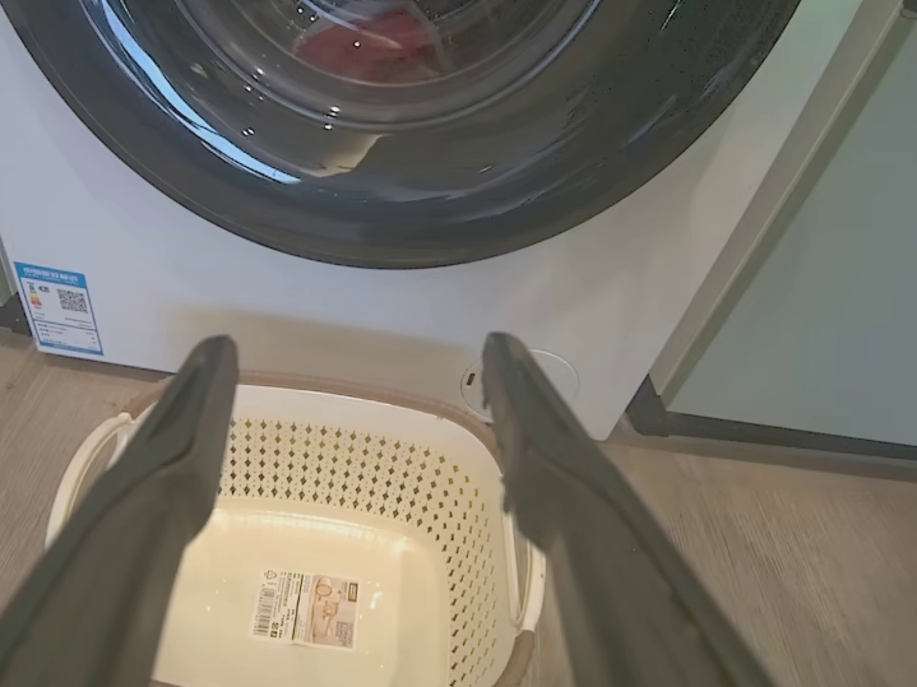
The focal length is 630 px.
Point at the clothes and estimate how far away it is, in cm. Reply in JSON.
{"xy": [373, 42], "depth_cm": 43.6}
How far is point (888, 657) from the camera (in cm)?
54.5
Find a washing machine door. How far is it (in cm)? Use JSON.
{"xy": [397, 216], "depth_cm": 46.3}
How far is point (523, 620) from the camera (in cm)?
37.7
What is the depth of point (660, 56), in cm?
37.8
